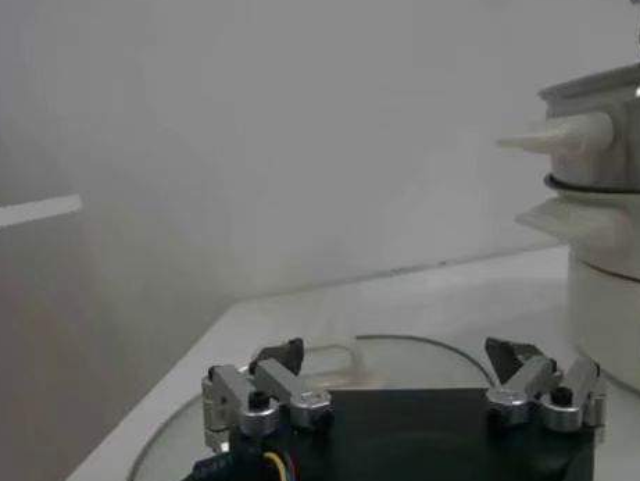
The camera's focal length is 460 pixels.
From where the camera stands, is pixel (454, 298) or pixel (421, 348) closer? Return JSON.
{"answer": "pixel (421, 348)"}
Tell me how far into the scene pixel (408, 281) sits, measured from the camera. Measure in cm. No need to be exact. Return JSON.
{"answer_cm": 67}
Pixel (481, 104): more than 40 cm from the lens or not? Return JSON.
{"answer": true}
How much further away from here is pixel (70, 374) than pixel (587, 160) (cm)? No need to be exact. Return JSON.
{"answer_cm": 57}
Let me know the depth of pixel (490, 125). Measure in cm. No need to be exact. Return JSON.
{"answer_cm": 65}
What is the distance between pixel (587, 160) and pixel (70, 374), measured point to point (cm)? No need to be exact. Return JSON.
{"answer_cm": 89}
Measure pixel (481, 104) to pixel (490, 125), straight line. Measure in cm. No need to be exact. Return JSON.
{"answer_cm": 3}
